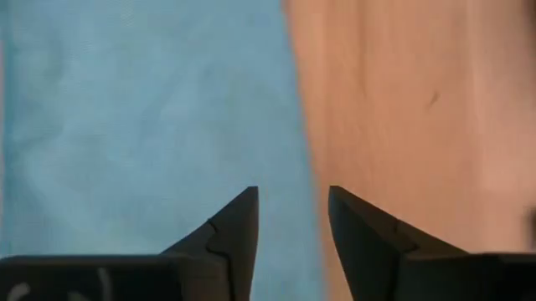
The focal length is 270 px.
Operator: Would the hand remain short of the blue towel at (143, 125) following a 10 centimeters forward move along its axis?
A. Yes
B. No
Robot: B
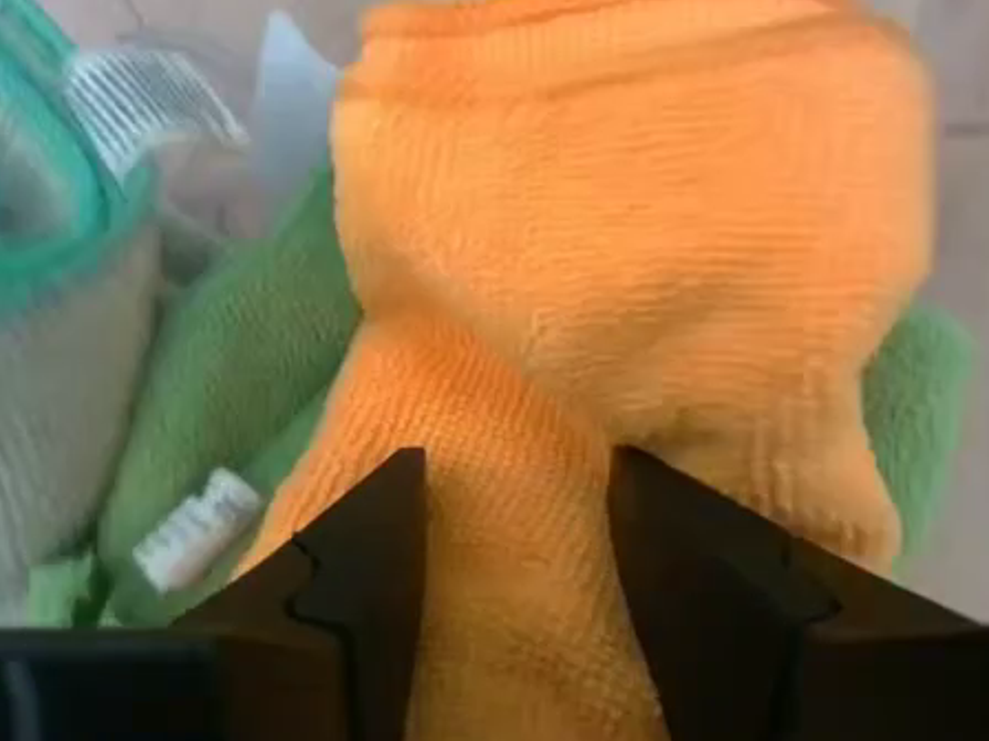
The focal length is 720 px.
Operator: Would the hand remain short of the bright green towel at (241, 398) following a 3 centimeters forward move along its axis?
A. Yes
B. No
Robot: B
